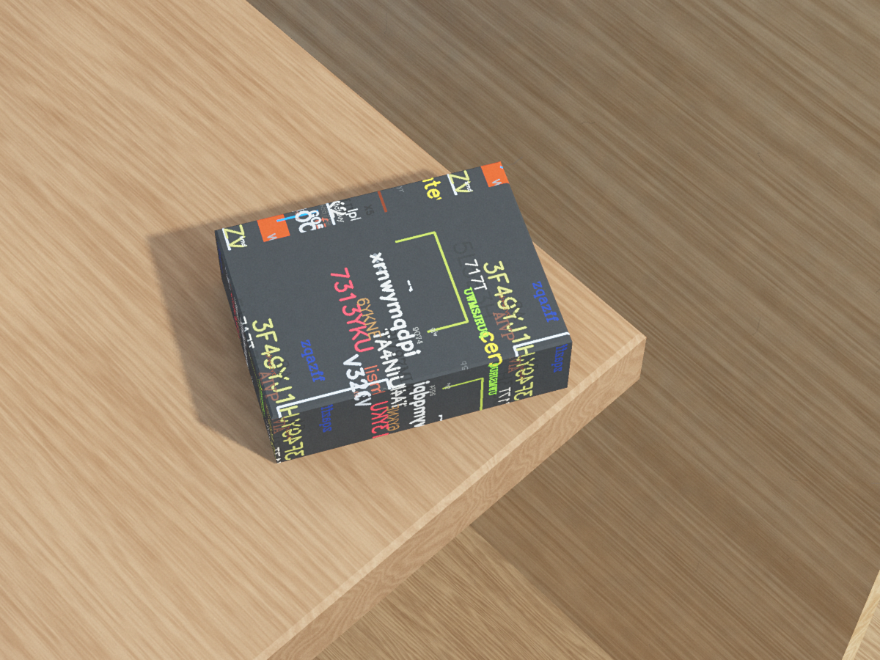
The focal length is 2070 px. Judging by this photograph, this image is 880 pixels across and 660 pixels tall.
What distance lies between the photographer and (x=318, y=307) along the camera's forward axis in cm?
63.6

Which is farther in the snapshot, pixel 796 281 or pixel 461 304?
pixel 796 281

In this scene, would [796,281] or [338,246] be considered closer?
[338,246]

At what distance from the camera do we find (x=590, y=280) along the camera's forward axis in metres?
1.247

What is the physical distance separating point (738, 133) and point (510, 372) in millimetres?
430

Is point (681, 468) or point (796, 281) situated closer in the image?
point (796, 281)

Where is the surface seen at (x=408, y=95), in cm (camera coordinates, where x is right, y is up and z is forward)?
(-1.9, 14.5, 128.1)

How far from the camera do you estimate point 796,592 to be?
1.294 meters

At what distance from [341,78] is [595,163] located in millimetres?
247

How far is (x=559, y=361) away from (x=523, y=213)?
62.7 cm

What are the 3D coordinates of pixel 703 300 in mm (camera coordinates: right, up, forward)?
(148, 17, 1158)

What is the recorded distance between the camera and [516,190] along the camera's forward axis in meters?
1.249

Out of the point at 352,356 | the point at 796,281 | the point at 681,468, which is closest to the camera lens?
the point at 352,356

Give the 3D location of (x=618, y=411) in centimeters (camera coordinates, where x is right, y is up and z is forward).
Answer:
(11.5, -5.2, 132.9)

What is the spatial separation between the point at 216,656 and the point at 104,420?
3.50 inches

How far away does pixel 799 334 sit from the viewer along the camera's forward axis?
1103 millimetres

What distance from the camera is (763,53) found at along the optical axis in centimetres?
97.3

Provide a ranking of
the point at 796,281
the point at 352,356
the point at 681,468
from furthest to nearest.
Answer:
1. the point at 681,468
2. the point at 796,281
3. the point at 352,356

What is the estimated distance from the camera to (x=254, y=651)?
0.606 metres

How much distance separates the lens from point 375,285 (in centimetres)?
64.1

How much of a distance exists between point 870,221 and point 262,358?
1.482ft

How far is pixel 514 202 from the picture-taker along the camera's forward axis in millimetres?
658

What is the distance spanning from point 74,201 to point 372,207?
0.352ft
